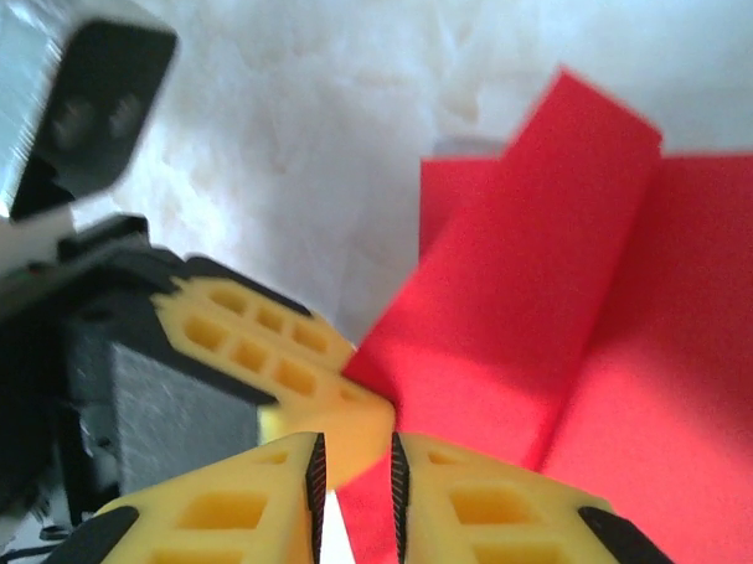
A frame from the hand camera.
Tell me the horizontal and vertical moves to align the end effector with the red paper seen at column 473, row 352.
1.0 inches to the right and 0.3 inches up to line up with the red paper seen at column 473, row 352.
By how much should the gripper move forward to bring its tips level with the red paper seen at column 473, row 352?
Estimated 1.0 inches.
